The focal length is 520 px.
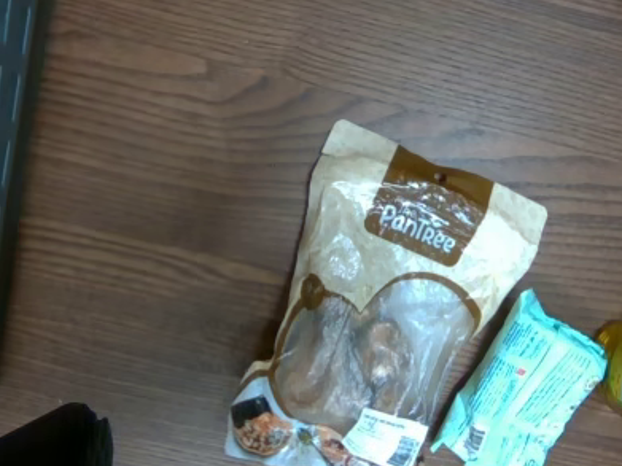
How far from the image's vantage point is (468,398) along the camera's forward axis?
1.094 feet

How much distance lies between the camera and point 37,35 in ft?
1.035

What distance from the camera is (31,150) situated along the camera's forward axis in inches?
13.62

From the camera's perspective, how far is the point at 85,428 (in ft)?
0.298

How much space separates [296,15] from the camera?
33.9 cm

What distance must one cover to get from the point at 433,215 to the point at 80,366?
0.838ft

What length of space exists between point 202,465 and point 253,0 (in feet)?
1.028

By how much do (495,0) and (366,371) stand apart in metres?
0.256

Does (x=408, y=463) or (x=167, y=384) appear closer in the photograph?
(x=408, y=463)

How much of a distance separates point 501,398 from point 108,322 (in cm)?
26.6

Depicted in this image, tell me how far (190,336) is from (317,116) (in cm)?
16.9

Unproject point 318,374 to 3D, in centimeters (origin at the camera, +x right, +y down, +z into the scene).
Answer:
(0.5, 8.7, 31.4)

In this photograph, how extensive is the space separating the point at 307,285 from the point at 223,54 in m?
0.158

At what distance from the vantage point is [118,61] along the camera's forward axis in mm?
342

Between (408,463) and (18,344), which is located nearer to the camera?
(408,463)

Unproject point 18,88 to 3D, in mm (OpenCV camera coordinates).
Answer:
(-159, -79, 297)

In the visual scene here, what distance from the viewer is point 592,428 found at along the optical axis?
1.163 ft

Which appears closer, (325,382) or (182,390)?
(325,382)

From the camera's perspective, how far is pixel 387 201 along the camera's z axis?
0.324 m

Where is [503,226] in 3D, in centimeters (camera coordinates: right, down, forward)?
(12.5, -0.4, 32.7)

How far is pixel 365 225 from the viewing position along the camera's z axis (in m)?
0.325
